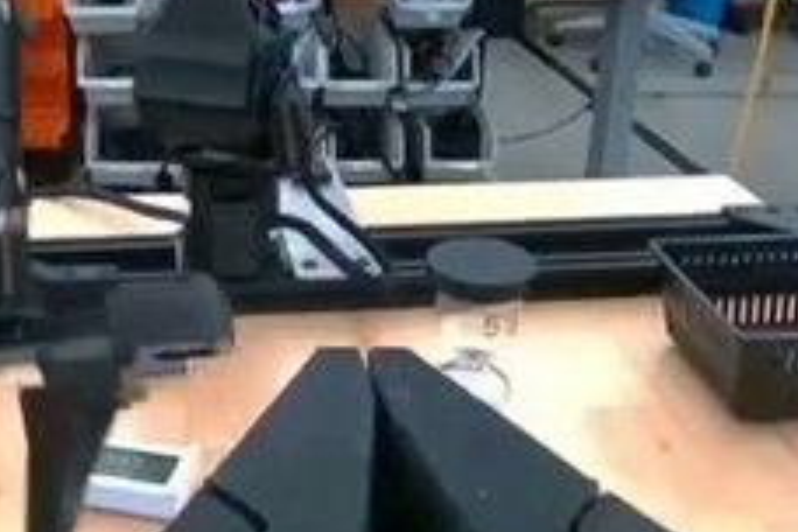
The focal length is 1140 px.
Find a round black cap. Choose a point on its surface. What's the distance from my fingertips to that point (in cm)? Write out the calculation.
Where the fingertips would meet: at (359, 391), depth ≈ 10.9 cm
Round black cap: at (481, 267), depth ≈ 47.3 cm
Forward = object depth - fingertip depth = 47.3 - 10.9 = 36.4 cm
Right of the fingertips ≈ 8.6 cm
Down from the fingertips ≈ 1.0 cm
Total distance = √(forward² + right² + down²) = √(36.4² + 8.6² + 1.0²) = 37.4 cm
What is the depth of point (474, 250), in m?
0.488
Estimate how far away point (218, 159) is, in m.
0.628
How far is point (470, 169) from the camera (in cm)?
236.4
